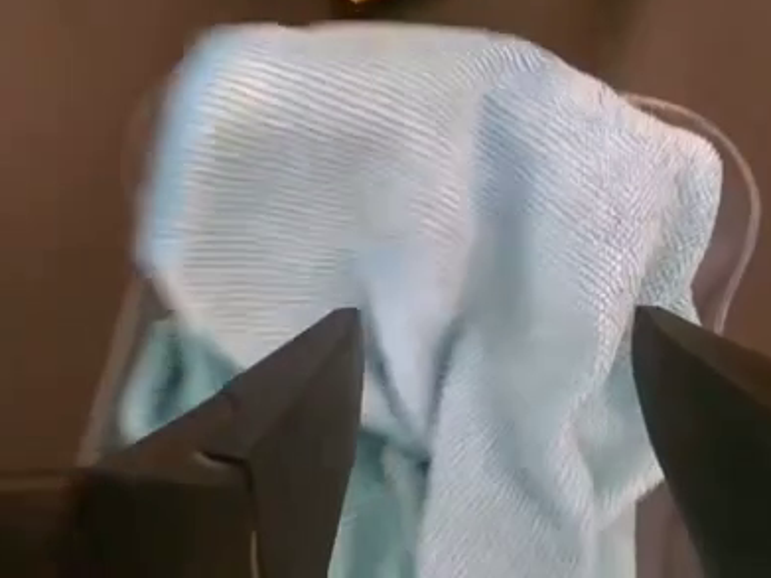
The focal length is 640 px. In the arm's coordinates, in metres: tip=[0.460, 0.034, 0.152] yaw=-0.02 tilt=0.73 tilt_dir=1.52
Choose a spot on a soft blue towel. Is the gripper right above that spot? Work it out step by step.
Soft blue towel: at (407, 174)
Going straight down, the gripper lands at: (476, 378)
Error right in the picture ~ -0.017 m
Error up in the picture ~ 0.046 m
Picture right, in the arm's axes = (cos(yaw), sin(yaw)) = (cos(-0.02), sin(-0.02)) = (1.000, -0.020)
Picture up, in the arm's axes = (-sin(yaw), cos(yaw)) = (0.020, 1.000)
Move = error right * picture right + error up * picture up = -0.017 * (1.000, -0.020) + 0.046 * (0.020, 1.000) = (-0.016, 0.046) m
New position = tip + move = (0.460, 0.034) + (-0.016, 0.046) = (0.444, 0.080) m
Distance to move = sqrt((-0.016)**2 + 0.046**2) = 0.049 m
Lined up (within 0.02 m)? 0.049 >= 0.02, so no
